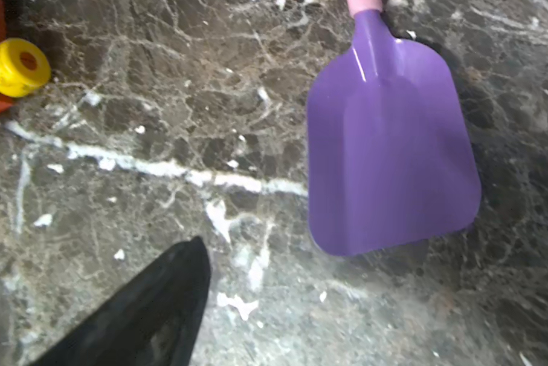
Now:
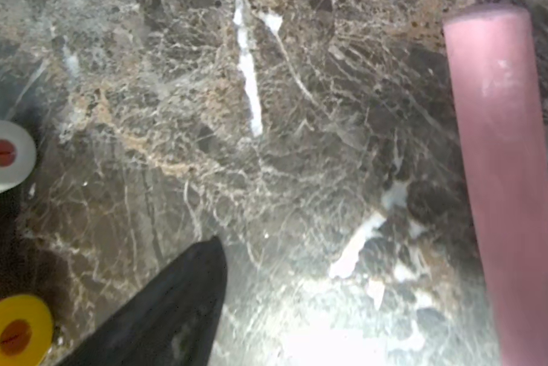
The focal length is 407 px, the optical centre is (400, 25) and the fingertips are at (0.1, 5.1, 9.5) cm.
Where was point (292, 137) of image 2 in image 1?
out of view
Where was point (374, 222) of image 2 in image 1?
out of view
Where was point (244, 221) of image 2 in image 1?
out of view
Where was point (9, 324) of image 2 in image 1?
[24, 52]
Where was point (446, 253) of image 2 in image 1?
out of view
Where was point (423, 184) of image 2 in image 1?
out of view
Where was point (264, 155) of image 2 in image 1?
out of view
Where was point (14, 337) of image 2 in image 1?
[28, 59]
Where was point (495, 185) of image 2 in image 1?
out of view
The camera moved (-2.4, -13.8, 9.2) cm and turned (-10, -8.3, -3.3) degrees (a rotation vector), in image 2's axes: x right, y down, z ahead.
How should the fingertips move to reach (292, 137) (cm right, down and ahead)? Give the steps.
Match in image 1: out of view, so can't triangulate
Depth ≈ 15.3 cm
Right of the camera ≈ -4.1 cm
Down from the camera ≈ 3.9 cm
From the fingertips = (right, down, depth) - fingertips = (-4.1, 3.9, 15.3) - (0.1, 5.1, 9.5) = (-4.2, -1.2, 5.8) cm
Between the fingers? no
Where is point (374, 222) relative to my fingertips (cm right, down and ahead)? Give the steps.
Match in image 1: out of view, so can't triangulate
Depth ≈ 14.1 cm
Right of the camera ≈ -0.9 cm
Down from the camera ≈ 6.4 cm
From the fingertips = (right, down, depth) - fingertips = (-0.9, 6.4, 14.1) - (0.1, 5.1, 9.5) = (-1.0, 1.3, 4.6) cm
Between the fingers? no
